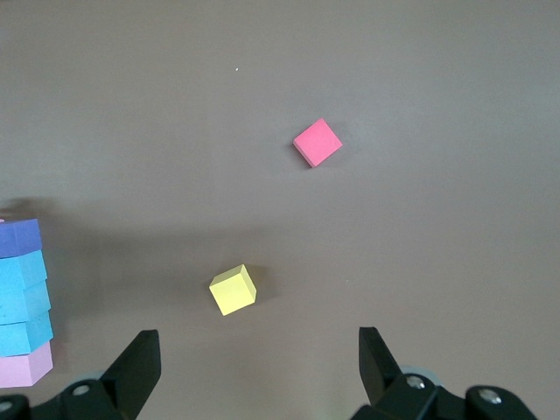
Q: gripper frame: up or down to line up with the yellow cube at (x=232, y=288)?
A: Down.
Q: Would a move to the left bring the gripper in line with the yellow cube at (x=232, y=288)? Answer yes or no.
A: Yes.
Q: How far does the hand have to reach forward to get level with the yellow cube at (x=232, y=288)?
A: 0.423 m.
